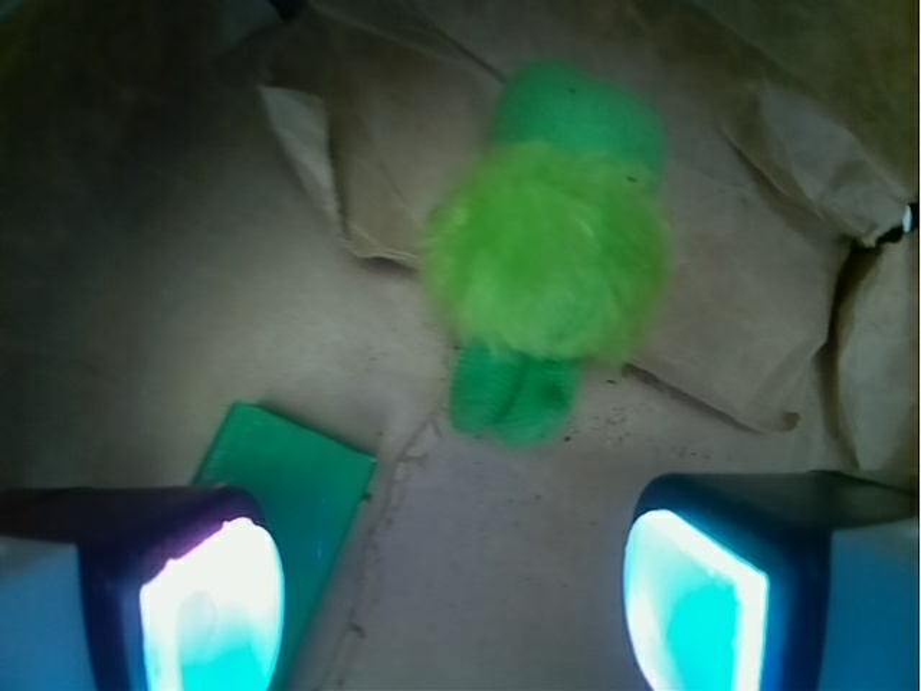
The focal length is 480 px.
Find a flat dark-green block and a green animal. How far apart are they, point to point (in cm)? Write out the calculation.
Flat dark-green block: at (287, 481), depth ≈ 8.7 cm
Green animal: at (553, 274), depth ≈ 7.7 cm
Difference across the image ≈ 5.9 cm
Depth difference = 8.7 - 7.7 = 1.0 cm
Distance = √(difference across the image² + depth difference²) = √(5.9² + 1.0²) = 6.0 cm
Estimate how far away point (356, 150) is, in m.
0.107
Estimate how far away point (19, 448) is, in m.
0.090
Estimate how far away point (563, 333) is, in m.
0.078
